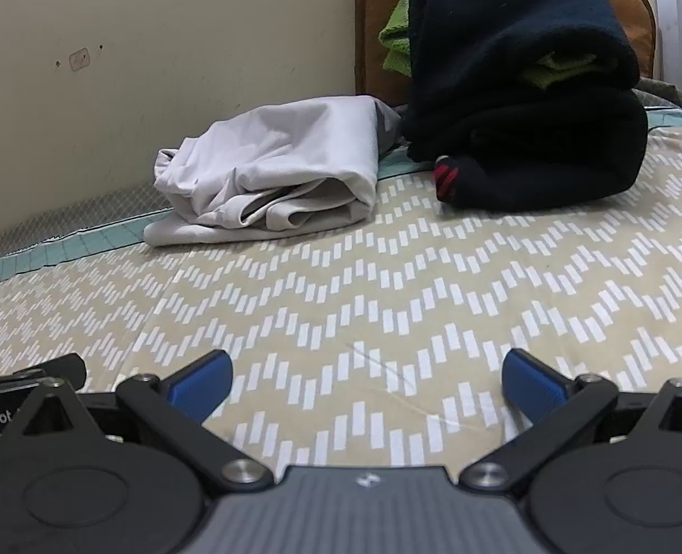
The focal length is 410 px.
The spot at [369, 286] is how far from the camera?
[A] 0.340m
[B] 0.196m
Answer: B
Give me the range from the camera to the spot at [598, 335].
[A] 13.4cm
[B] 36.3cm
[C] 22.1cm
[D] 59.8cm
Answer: A
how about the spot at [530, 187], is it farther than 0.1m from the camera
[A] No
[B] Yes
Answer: B
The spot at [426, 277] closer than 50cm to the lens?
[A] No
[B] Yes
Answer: B
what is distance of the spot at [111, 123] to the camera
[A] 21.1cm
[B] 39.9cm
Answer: B
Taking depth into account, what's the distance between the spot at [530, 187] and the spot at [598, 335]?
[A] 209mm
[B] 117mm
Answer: B
